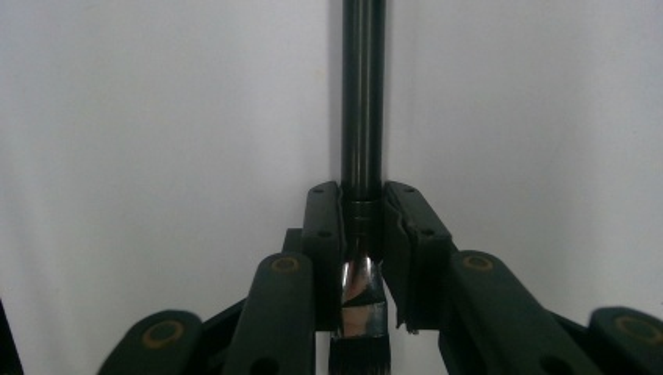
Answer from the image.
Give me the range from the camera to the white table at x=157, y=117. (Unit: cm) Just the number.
10.9

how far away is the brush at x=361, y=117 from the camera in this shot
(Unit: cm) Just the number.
8.2

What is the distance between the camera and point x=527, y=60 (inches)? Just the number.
4.1

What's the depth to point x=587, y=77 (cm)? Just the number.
10.5

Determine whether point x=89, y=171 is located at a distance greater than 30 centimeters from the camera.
no

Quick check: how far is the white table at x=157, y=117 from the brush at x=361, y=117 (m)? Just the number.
0.069

